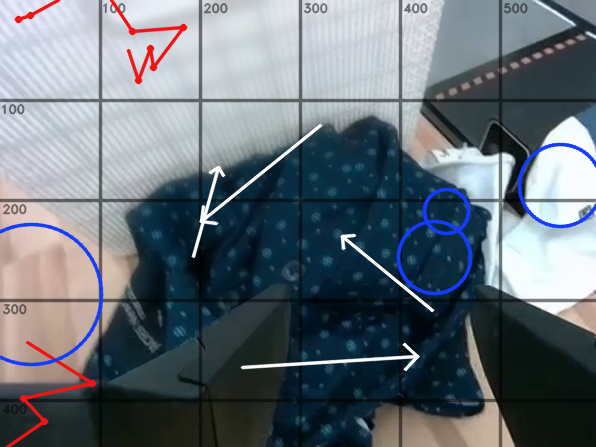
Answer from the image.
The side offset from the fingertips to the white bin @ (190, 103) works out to 3.9 in to the left.
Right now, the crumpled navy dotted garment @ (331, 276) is 3.7 in from the gripper tips.
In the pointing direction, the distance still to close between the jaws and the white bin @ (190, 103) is 5.8 in.
